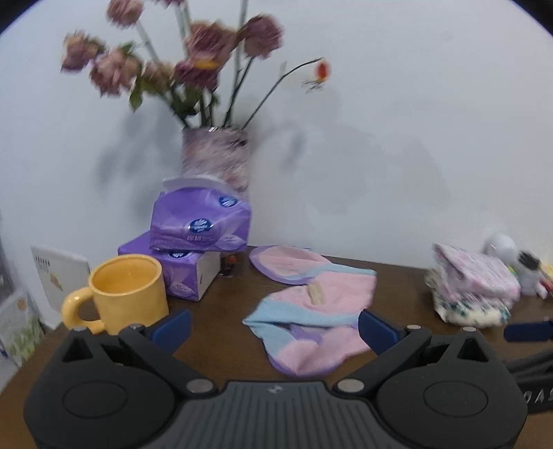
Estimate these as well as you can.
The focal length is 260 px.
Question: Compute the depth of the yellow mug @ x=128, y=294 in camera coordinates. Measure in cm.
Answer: 24.4 cm

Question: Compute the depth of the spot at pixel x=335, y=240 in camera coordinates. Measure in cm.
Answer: 56.6 cm

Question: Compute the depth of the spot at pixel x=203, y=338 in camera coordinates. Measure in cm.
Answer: 29.4 cm

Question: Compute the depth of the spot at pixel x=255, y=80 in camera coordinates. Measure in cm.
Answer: 44.6 cm

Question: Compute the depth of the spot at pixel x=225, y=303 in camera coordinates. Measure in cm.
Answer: 36.2 cm

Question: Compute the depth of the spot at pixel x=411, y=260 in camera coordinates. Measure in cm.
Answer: 56.3 cm

